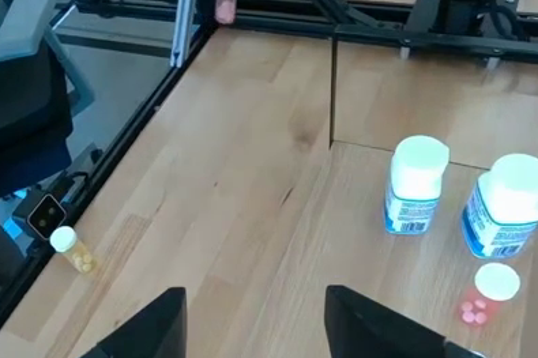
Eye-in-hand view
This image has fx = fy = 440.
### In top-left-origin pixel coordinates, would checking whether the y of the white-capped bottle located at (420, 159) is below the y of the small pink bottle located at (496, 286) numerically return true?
yes

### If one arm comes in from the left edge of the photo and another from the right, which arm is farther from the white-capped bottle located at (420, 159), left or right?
left

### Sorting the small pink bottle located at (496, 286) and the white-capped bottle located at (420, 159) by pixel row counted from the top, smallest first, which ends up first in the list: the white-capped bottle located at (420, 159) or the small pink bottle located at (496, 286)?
the white-capped bottle

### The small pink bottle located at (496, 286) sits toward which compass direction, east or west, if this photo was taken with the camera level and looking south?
west

